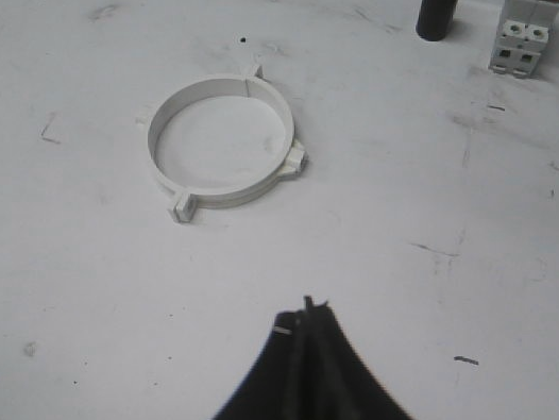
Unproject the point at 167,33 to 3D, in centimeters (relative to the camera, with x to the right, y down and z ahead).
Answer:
(-10.6, -16.7, 50.0)

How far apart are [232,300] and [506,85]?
29.5 cm

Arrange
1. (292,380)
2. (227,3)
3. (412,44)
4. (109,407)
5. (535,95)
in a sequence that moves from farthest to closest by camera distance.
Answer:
1. (227,3)
2. (412,44)
3. (535,95)
4. (109,407)
5. (292,380)

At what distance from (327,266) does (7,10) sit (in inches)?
16.18

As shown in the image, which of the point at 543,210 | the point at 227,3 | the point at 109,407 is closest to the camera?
the point at 109,407

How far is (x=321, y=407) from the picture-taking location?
8.0 cm

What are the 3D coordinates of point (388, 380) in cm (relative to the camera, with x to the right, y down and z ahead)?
(7.1, 11.0, 33.9)

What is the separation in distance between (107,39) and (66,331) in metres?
0.277

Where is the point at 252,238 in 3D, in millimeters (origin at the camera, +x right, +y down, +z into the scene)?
(-20, 22, 393)

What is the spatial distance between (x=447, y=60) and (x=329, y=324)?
1.369ft

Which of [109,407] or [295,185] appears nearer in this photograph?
[109,407]

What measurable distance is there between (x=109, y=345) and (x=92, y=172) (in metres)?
0.143

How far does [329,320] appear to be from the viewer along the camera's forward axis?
105 mm

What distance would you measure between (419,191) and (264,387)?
1.125 feet

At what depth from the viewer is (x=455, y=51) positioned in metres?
0.468

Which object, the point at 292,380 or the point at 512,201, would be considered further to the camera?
the point at 512,201

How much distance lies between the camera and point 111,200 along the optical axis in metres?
0.416

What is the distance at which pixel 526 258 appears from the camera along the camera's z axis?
37.2 cm

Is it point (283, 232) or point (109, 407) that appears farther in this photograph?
point (283, 232)

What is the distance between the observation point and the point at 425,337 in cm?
35.0

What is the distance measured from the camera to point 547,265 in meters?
0.368

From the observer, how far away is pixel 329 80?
1.517 feet

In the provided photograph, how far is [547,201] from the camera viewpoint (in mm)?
392
